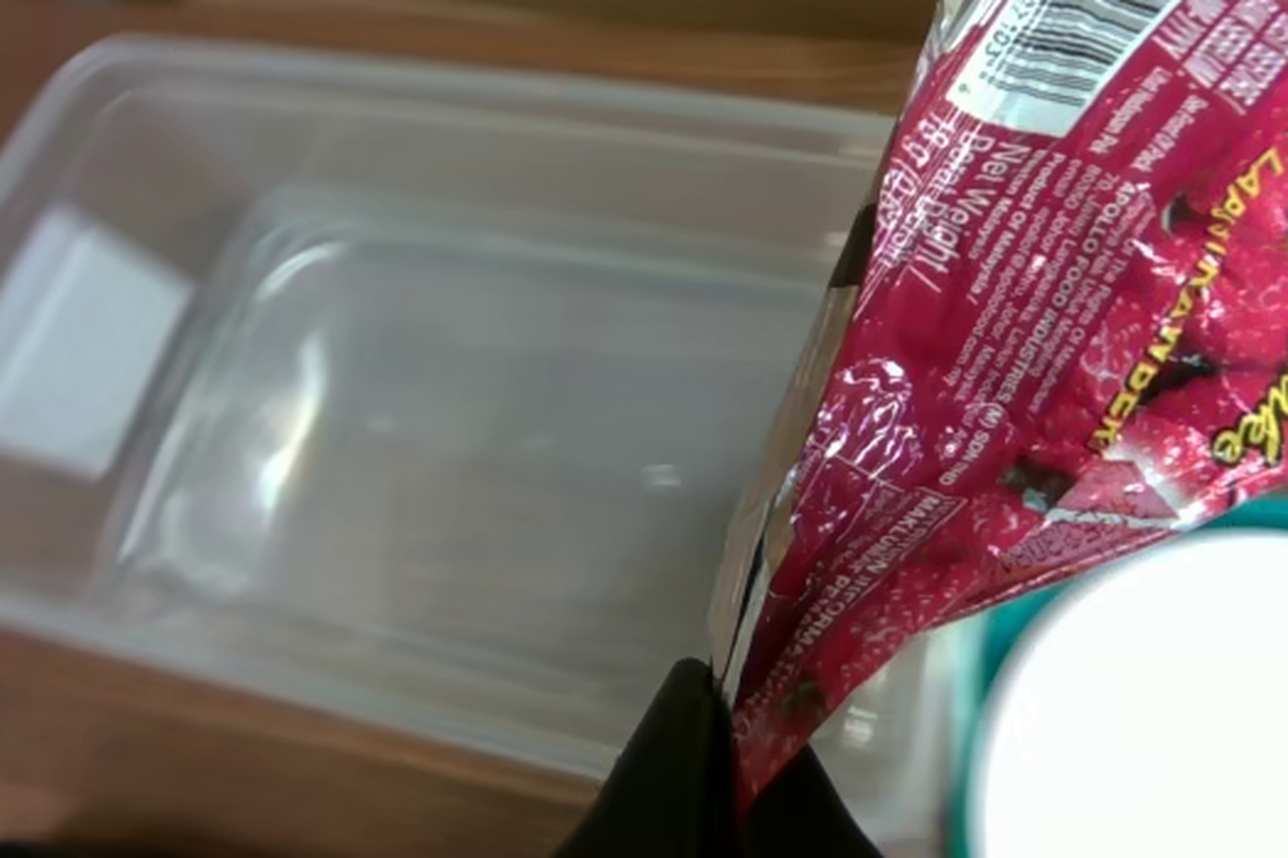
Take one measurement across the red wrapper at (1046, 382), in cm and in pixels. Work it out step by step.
True size: about 5.0 cm
Opposite edges: (829, 294), (1287, 480)
Apparent size = sqrt((1287 - 829)^2 + (480 - 294)^2) = 494 px
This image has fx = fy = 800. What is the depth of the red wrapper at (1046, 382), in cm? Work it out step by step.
Distance = focal length * true size / apparent size = 800 * 5.0 / 494 = 8.1 cm
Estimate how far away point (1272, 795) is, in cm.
24.5
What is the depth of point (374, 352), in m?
0.339
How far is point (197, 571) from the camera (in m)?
0.315
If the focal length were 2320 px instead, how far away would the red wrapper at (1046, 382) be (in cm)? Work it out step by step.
Distance = focal length * true size / apparent size = 2320 * 5.0 / 494 = 23.5 cm
